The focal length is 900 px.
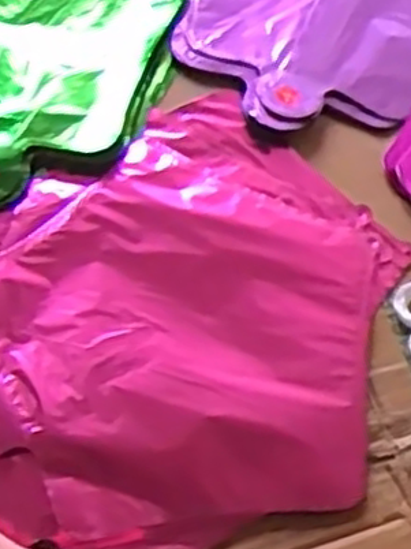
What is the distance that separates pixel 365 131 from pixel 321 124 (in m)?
0.030

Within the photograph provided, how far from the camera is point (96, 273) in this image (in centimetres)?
54.0

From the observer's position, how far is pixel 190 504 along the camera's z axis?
1.607 feet

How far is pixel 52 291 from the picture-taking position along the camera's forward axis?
529 mm

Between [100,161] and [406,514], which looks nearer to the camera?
[406,514]

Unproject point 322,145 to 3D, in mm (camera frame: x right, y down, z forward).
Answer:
(80, -88, 612)

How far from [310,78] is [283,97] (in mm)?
29

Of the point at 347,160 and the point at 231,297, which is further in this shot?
the point at 347,160

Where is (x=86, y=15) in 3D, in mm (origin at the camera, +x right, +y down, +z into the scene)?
(-84, -183, 617)

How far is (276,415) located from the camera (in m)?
0.516

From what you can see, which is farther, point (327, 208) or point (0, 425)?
point (327, 208)

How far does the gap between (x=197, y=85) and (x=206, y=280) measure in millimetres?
153

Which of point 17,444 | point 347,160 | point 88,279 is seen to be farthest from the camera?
point 347,160

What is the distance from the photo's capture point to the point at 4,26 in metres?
0.613

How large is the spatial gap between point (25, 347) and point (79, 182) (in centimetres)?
12.3

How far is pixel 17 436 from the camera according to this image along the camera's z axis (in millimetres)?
486

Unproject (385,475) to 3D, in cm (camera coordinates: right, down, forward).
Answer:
(10.0, 11.1, 52.1)

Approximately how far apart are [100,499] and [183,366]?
8.7 cm

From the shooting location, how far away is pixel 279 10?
2.132 feet

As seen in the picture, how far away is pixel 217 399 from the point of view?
0.514m

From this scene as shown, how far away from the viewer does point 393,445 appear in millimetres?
530

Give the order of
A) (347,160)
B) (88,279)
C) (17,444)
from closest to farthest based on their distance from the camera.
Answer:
(17,444)
(88,279)
(347,160)

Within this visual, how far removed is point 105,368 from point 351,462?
0.479 feet
